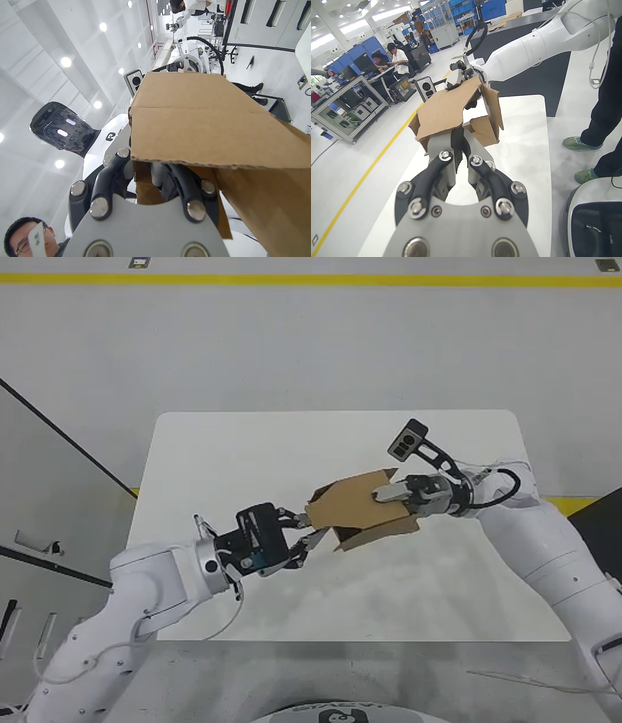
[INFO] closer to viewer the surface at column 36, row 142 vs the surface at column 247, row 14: surface at column 247, row 14
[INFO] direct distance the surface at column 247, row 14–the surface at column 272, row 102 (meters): 1.47
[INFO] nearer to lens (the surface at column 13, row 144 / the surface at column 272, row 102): surface at column 272, row 102
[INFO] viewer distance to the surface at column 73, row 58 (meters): 3.85
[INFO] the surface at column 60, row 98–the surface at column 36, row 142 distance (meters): 1.42
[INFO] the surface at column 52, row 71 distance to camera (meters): 3.47
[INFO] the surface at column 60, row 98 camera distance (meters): 3.76
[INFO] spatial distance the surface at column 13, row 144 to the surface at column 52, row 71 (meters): 2.18
